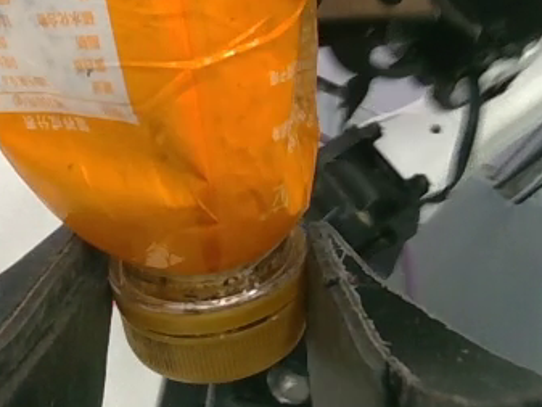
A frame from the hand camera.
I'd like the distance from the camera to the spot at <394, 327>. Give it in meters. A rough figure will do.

0.09 m.

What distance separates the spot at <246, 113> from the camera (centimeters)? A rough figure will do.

10 cm.

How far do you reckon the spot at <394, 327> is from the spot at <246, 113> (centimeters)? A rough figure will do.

4 cm.

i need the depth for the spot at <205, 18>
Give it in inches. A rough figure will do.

4 in.

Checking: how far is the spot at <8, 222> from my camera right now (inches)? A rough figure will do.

19 in.

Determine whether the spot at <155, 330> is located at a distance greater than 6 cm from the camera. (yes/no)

Yes.

